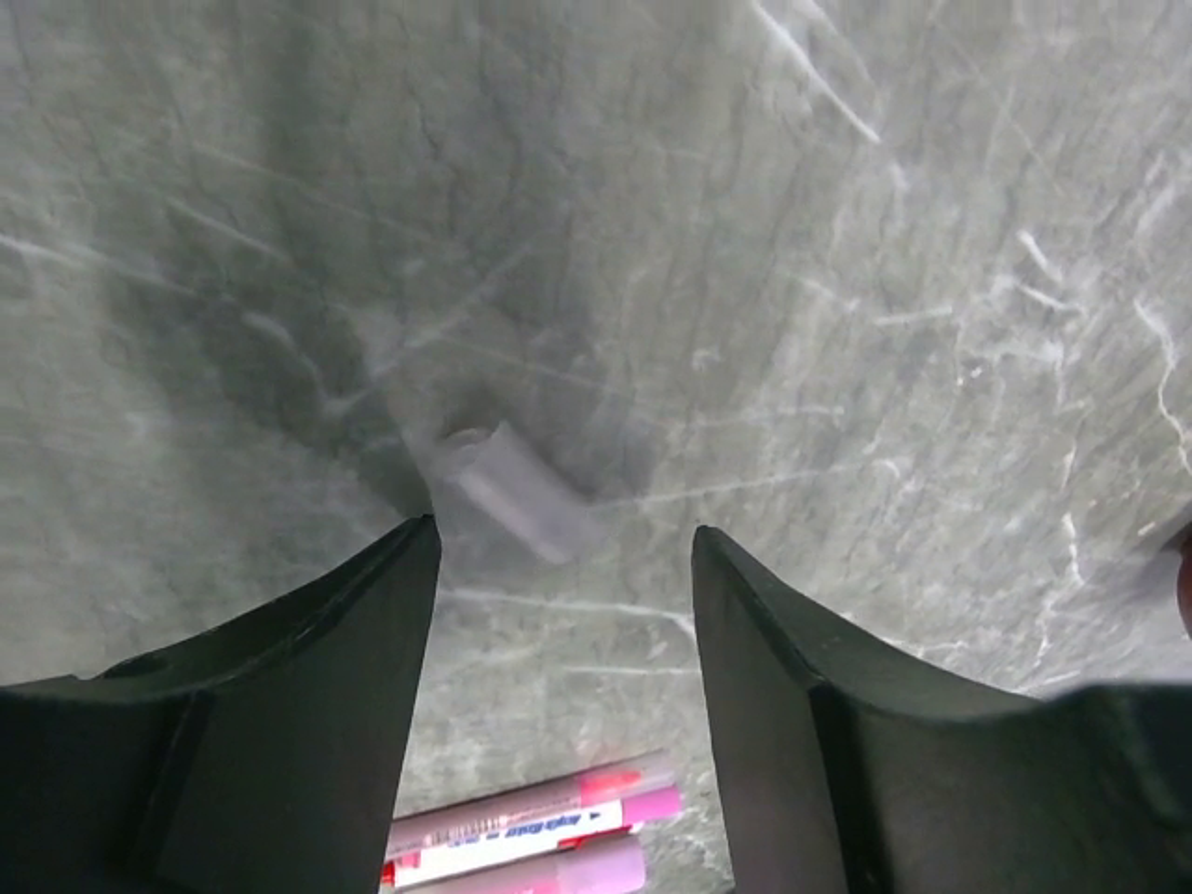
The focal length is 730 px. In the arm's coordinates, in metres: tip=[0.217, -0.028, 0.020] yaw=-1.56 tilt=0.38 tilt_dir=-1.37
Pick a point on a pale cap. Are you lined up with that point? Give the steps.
Pale cap: at (513, 490)
Where the gripper would land: (544, 491)
Offset right in the picture ≈ -0.007 m
Offset up in the picture ≈ 0.003 m
Picture right, in the arm's axes = (cos(yaw), sin(yaw)) = (cos(-1.56), sin(-1.56)) = (0.011, -1.000)
Picture up, in the arm's axes = (-sin(yaw), cos(yaw)) = (1.000, 0.011)
Move = offset right × picture right + offset up × picture up = -0.007 × (0.011, -1.000) + 0.003 × (1.000, 0.011) = (0.003, 0.007) m
Goal = tip + move = (0.217, -0.028) + (0.003, 0.007) = (0.220, -0.021) m
Distance to move = √(0.003² + 0.007²) = 0.008 m
Lined up (within 0.02 m)? 0.008 < 0.02, so yes
